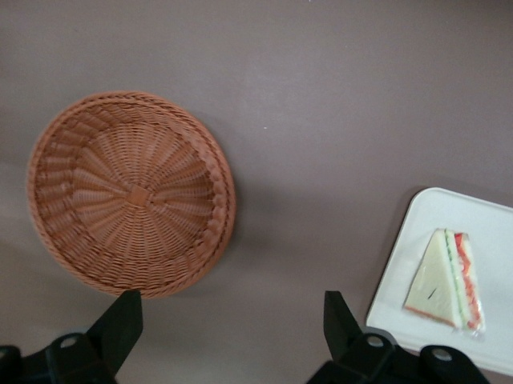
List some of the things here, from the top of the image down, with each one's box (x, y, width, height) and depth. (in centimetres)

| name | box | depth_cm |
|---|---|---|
| round wicker basket | [28, 91, 208, 207] | 46.8 |
| white tray | [367, 188, 146, 187] | 47.3 |
| sandwich | [404, 229, 80, 103] | 42.4 |

